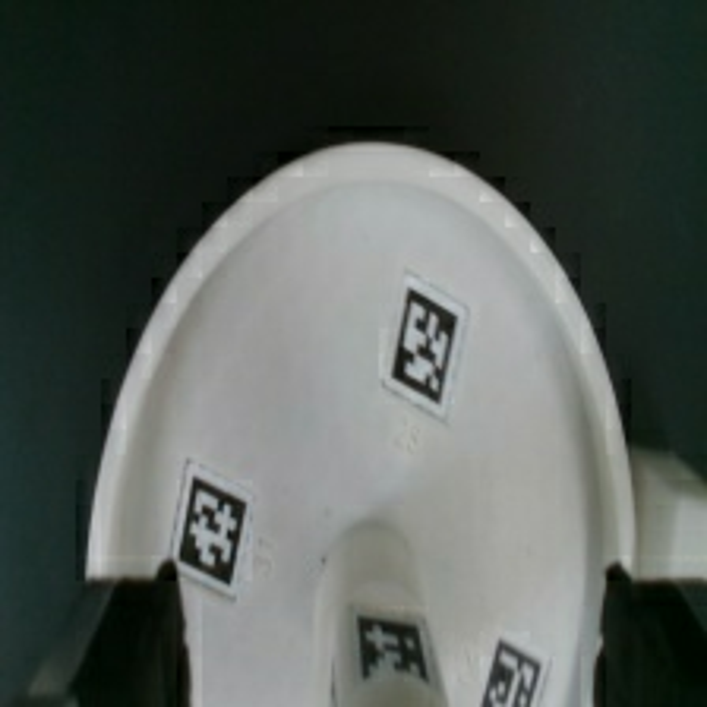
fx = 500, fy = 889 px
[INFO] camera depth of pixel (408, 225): 18 cm.
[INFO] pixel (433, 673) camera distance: 15 cm.
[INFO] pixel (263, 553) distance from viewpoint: 19 cm.
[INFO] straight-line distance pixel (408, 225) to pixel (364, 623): 8 cm.
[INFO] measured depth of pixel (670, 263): 19 cm.
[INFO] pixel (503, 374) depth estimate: 19 cm.
